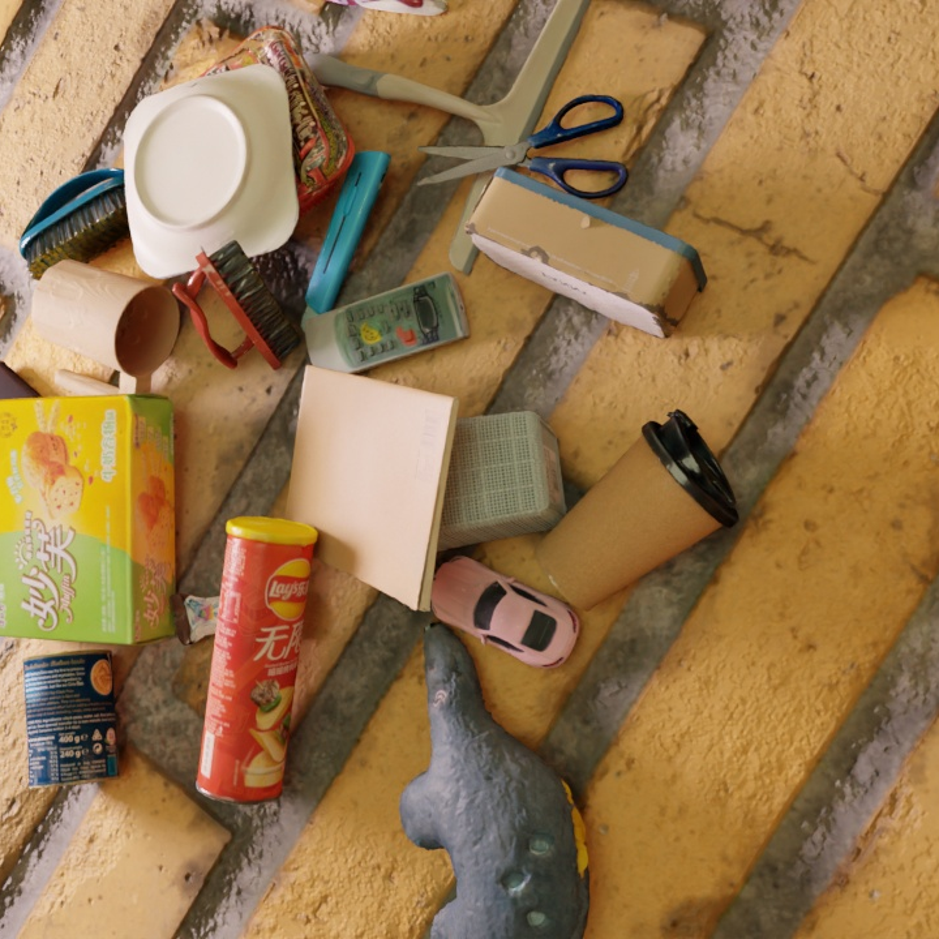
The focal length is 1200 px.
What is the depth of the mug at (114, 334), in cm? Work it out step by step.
Edge pixels: (39, 279), (169, 358)
True size across the view ~ 13.6 cm
Size in pixels = sqrt((169 - 39)**2 + (358 - 279)**2) = 152 px
Distance = focal length * true size / size in pixels = 1200 * 13.6 / 152 = 107.4 cm
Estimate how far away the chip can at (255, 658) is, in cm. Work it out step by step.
Edge pixels: (274, 517), (239, 801)
True size across the view ~ 22.4 cm
Size in pixels = sqrt((274 - 239)**2 + (801 - 517)**2) = 286 px
Distance = focal length * true size / size in pixels = 1200 * 22.4 / 286 = 94.0 cm
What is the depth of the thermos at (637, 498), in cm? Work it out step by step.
Edge pixels: (538, 563), (717, 459)
True size across the view ~ 14.7 cm
Size in pixels = sqrt((717 - 538)**2 + (563 - 459)**2) = 207 px
Distance = focal length * true size / size in pixels = 1200 * 14.7 / 207 = 85.2 cm
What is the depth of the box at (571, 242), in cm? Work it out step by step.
Edge pixels: (479, 202), (692, 301)
True size across the view ~ 17.5 cm
Size in pixels = sqrt((692 - 479)**2 + (301 - 202)**2) = 235 px
Distance = focal length * true size / size in pixels = 1200 * 17.5 / 235 = 89.4 cm
